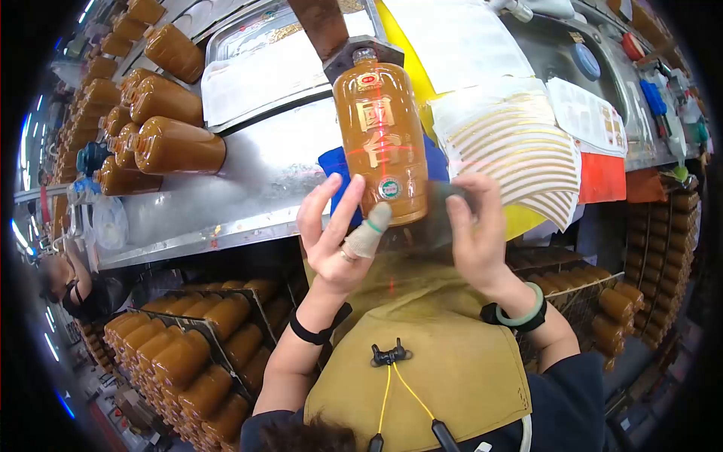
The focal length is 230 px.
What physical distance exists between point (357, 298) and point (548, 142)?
424mm

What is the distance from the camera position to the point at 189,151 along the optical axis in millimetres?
305

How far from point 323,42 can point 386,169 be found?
0.503 feet

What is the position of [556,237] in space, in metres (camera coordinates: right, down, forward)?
(1.092, 0.111, 1.020)

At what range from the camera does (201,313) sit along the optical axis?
478 mm

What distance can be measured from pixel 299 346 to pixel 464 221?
0.290 metres

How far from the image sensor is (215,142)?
32.9cm

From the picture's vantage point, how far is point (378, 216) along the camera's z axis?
0.216 metres

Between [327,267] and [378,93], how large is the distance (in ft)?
0.572

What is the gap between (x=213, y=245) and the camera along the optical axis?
36.8 cm

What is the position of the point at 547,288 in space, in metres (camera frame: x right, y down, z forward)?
(0.609, 0.240, 0.591)

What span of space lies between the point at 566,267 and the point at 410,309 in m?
0.887

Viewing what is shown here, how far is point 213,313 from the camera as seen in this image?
0.482 metres

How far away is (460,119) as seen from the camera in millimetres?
288

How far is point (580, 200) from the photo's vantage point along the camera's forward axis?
29.9cm

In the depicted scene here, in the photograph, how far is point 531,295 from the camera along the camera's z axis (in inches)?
9.36

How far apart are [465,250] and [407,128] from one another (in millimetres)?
136

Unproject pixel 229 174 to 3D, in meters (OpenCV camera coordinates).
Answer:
(-0.244, -0.076, 0.349)
